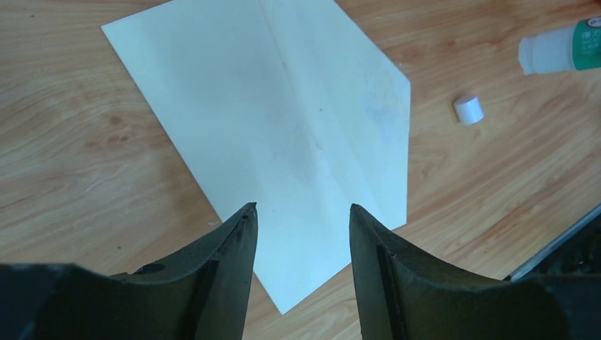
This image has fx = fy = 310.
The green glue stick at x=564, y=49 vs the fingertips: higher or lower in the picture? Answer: In the picture, the green glue stick at x=564, y=49 appears higher than the fingertips.
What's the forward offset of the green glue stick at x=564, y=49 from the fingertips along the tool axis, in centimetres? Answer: 3.5 centimetres forward.
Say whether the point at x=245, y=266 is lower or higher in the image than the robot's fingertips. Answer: In the image, the point at x=245, y=266 appears lower than the robot's fingertips.
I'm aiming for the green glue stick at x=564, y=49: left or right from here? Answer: The answer is right.
